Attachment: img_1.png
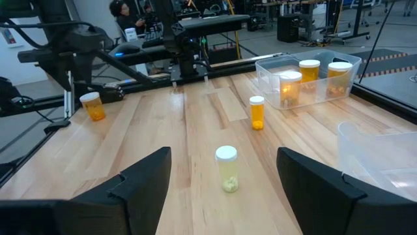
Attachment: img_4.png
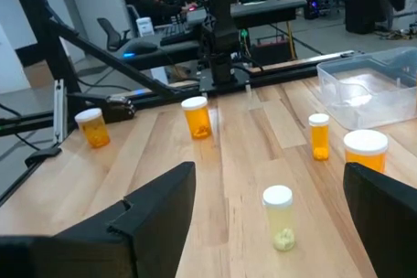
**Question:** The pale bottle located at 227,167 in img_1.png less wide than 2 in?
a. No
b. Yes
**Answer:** b

